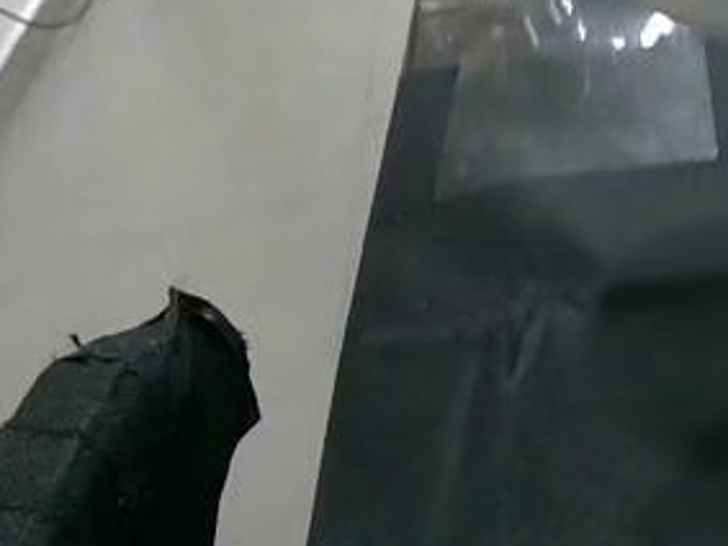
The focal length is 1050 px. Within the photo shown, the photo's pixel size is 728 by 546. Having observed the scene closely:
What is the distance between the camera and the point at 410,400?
0.554 feet

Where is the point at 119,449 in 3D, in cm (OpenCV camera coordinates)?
(-1.7, 1.2, 7.7)

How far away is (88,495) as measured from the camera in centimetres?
7.3

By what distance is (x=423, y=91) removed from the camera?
0.23 meters

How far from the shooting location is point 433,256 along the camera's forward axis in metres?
0.19

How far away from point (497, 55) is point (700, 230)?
7.7 centimetres

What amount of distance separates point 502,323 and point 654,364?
2.7cm

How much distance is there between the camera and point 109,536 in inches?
2.95

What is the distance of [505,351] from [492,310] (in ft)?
0.03

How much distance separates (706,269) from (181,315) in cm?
9.7

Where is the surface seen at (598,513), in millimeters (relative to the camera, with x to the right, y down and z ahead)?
(32, 33, 140)

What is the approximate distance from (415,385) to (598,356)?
30 millimetres

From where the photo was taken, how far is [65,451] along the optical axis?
75mm

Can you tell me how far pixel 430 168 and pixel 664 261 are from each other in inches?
2.31

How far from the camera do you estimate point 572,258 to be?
17.6 centimetres

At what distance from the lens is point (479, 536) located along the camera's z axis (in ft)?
0.48

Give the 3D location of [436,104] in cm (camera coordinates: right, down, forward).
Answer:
(1.6, -3.7, 22.6)

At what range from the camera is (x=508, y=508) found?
0.15 m
